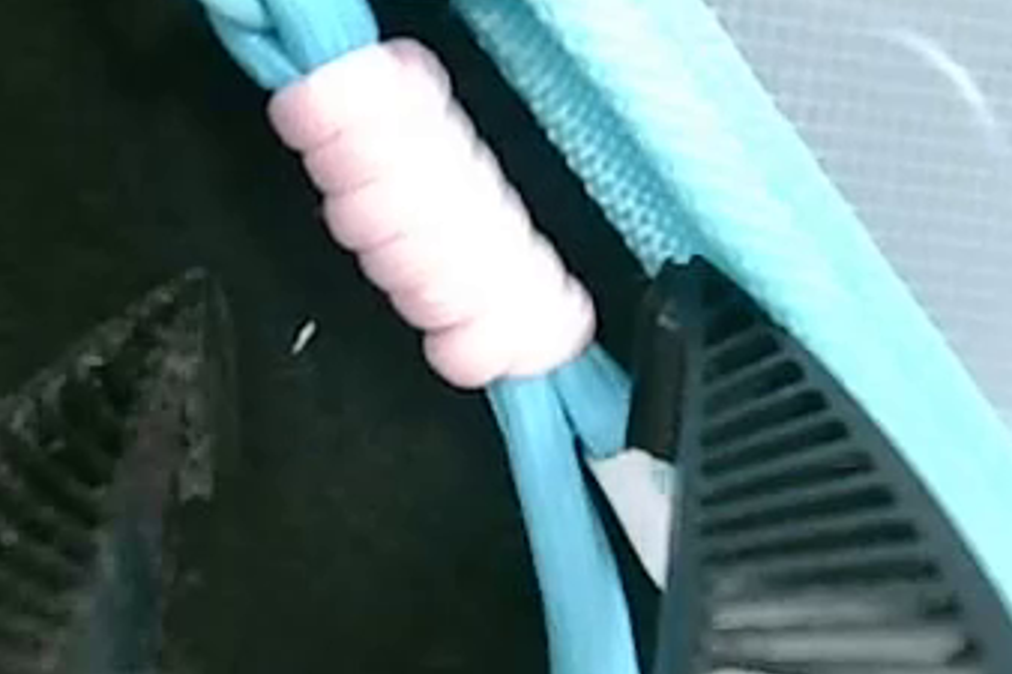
The longest visible dimension of the pink ribbed bead is 36 mm.
The width across the pink ribbed bead works out to 16 mm.
The picture puts the pink ribbed bead at a depth of 125 mm.
